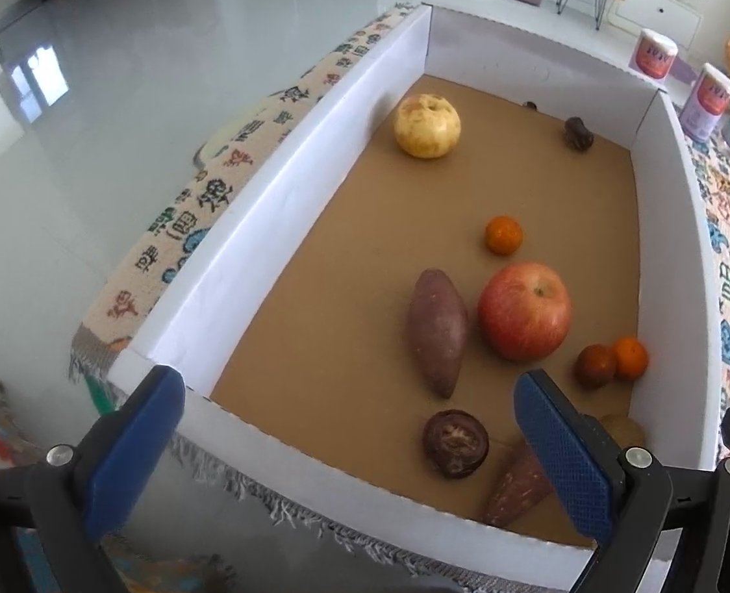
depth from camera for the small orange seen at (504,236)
30.0 centimeters
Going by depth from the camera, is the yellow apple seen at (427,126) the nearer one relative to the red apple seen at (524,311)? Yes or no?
no
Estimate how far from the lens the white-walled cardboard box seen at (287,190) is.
24.3 centimeters
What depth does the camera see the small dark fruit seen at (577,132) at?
36.8 centimeters
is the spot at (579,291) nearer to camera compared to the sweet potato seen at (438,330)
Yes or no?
no
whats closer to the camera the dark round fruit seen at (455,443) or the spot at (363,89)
the dark round fruit seen at (455,443)
